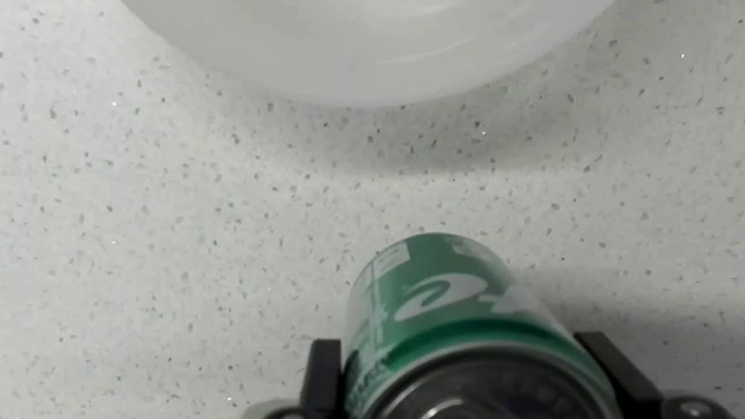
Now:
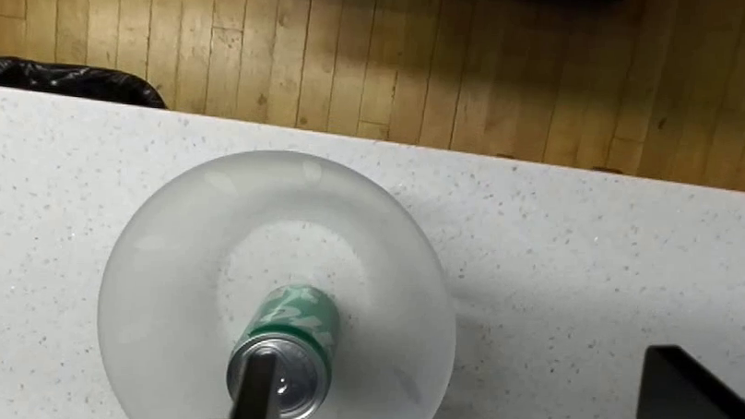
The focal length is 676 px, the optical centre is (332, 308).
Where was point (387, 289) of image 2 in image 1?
out of view
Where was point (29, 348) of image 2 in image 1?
out of view
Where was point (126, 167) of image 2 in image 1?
out of view
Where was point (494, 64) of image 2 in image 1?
out of view
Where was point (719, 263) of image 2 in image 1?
out of view
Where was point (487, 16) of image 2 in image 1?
out of view
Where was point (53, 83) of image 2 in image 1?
out of view
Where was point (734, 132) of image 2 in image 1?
out of view
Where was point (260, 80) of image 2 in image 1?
out of view
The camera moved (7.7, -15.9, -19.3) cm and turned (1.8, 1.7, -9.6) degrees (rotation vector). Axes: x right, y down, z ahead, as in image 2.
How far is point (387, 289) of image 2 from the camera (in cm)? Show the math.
In image 1: out of view, so can't triangulate
Estimated depth ≈ 44.1 cm
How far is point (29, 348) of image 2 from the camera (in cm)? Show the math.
In image 1: out of view, so can't triangulate
Estimated depth ≈ 47.5 cm
